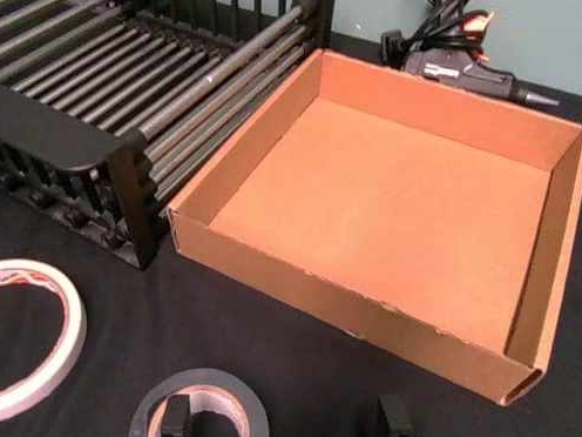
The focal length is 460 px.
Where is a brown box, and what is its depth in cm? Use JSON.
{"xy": [399, 204], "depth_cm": 31.2}
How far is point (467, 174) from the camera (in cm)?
33.2
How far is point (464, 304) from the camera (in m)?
0.264
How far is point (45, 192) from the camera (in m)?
0.295
